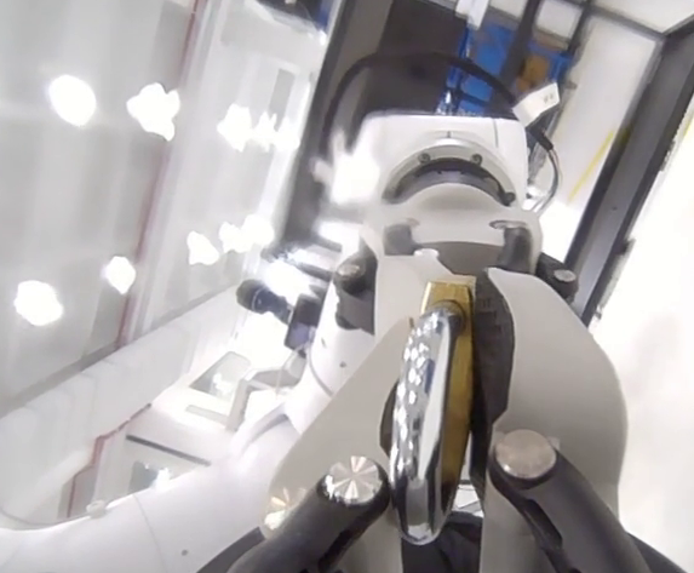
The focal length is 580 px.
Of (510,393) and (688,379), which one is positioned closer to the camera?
(510,393)

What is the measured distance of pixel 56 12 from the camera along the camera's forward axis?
418.8 centimetres

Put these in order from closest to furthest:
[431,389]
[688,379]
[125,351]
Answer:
1. [431,389]
2. [688,379]
3. [125,351]

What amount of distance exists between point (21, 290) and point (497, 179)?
515.1cm

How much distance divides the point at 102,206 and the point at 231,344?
1923mm

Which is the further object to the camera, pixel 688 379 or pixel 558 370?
pixel 688 379

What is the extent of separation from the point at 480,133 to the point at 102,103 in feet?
16.66

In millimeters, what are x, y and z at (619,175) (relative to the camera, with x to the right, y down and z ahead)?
(662, -282, 1374)

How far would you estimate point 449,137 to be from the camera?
288 mm

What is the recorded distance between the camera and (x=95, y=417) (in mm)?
5680

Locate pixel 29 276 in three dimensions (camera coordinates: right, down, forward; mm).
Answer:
(-2380, -65, 4819)

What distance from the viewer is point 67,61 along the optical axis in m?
4.41

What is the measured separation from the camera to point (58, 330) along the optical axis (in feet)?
17.29

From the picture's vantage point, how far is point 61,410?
535.1 cm

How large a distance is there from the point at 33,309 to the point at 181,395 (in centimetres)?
169.7

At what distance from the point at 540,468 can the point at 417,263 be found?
134mm

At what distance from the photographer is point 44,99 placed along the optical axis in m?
4.37

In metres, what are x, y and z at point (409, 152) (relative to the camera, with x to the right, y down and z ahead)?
(0.029, -0.064, 0.282)

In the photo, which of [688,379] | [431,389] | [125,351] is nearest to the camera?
[431,389]

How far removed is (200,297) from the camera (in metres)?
6.25

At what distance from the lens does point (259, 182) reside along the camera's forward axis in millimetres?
5972

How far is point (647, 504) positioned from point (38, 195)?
496.4 centimetres
